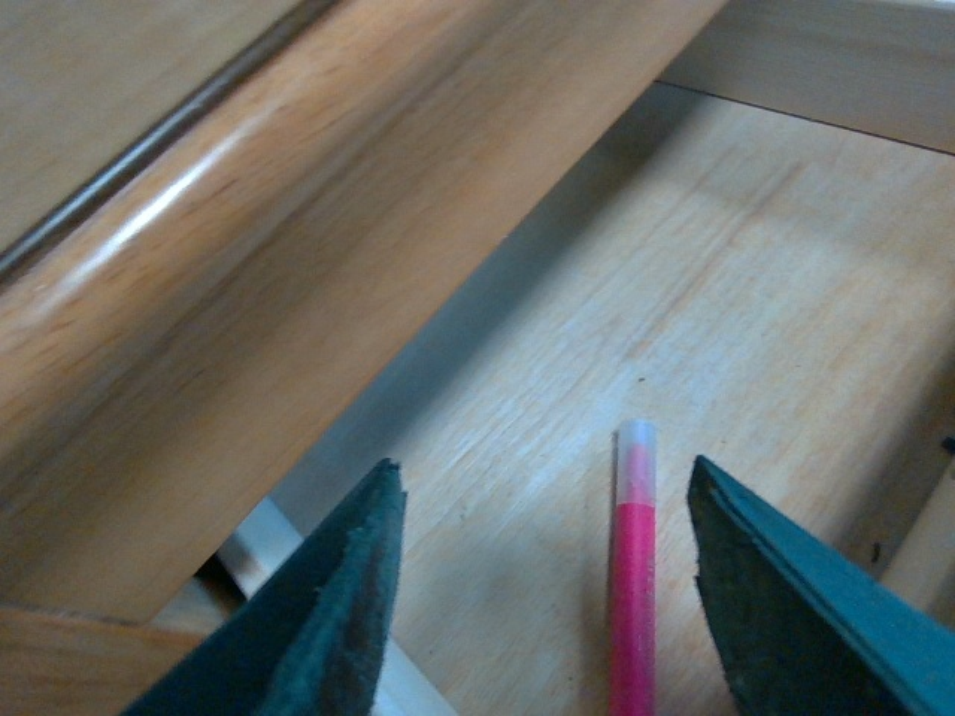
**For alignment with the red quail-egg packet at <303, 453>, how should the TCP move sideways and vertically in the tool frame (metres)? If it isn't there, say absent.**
absent

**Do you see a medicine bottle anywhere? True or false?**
false

